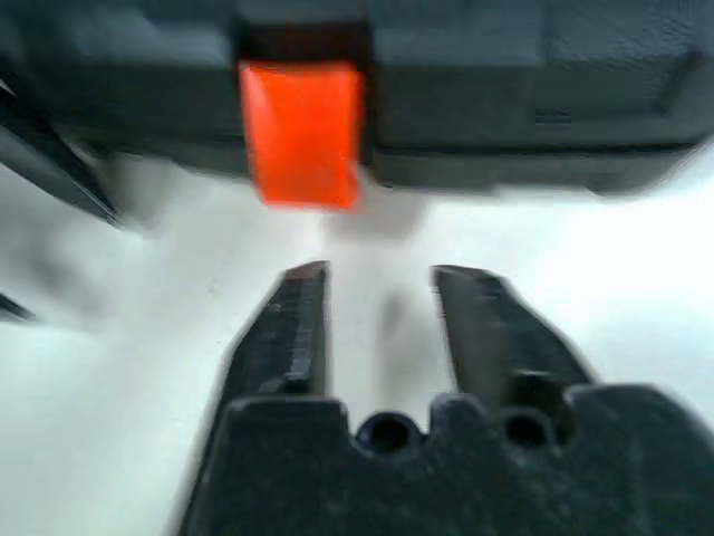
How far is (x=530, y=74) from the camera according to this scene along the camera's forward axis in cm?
10.3

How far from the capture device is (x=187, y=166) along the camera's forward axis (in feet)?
0.528

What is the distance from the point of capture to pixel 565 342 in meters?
0.073

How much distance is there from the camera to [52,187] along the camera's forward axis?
14.0 cm

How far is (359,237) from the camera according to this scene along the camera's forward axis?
14.7 centimetres

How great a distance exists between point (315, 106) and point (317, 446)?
81 mm

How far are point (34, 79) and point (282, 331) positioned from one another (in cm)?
12.5

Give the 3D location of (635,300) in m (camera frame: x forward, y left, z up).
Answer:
(0.126, -0.082, -0.010)

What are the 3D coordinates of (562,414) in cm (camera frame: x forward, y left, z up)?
(6.1, -3.0, -2.1)

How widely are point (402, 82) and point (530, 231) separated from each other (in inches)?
2.42

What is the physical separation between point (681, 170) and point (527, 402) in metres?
0.119

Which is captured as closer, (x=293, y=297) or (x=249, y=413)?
(x=249, y=413)

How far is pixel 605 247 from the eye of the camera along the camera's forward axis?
0.434ft

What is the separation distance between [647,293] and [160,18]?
155 mm

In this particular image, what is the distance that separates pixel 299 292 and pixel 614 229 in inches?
4.12

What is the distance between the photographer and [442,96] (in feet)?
0.369

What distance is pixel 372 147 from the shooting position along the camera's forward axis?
0.132m

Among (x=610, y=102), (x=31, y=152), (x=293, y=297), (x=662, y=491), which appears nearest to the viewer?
(x=662, y=491)

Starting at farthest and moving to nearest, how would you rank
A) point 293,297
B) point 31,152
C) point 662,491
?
1. point 31,152
2. point 293,297
3. point 662,491

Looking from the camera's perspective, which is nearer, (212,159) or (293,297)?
(293,297)

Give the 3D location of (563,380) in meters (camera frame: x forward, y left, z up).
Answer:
(0.067, -0.032, -0.017)

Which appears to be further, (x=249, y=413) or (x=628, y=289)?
(x=628, y=289)

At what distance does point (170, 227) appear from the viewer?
0.503 ft
